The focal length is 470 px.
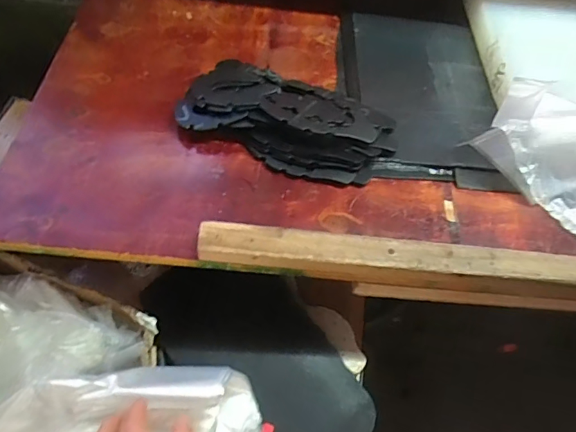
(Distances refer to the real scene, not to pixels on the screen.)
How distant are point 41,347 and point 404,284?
0.367 meters

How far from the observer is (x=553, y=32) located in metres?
0.738

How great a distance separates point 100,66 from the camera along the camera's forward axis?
0.612 meters

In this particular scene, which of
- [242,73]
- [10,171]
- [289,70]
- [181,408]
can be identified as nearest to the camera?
[181,408]

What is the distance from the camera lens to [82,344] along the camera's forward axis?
1.557 feet

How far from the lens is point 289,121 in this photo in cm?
52.8

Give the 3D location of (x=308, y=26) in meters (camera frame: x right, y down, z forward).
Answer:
(0.031, -0.291, 0.720)

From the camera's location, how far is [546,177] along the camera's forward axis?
53.5 cm

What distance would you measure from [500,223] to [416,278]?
0.135 m

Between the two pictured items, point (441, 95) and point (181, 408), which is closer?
point (181, 408)

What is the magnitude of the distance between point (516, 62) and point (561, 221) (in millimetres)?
384

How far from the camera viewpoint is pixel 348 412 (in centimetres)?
52.1

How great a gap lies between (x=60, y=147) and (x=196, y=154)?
0.498 feet

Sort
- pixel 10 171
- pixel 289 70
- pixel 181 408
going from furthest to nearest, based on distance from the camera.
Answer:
pixel 289 70, pixel 10 171, pixel 181 408

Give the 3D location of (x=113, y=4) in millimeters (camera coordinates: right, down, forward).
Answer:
(-257, -311, 690)

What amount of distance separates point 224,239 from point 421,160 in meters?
0.259

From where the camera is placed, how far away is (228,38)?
675mm

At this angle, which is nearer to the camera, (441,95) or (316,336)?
(316,336)

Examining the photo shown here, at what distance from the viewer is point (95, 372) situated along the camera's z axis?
0.470 metres

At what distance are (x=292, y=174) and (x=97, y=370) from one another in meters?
0.289

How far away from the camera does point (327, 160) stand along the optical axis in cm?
53.2

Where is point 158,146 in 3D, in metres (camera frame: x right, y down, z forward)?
(-0.151, -0.081, 0.549)

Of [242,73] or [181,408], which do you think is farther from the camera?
[242,73]
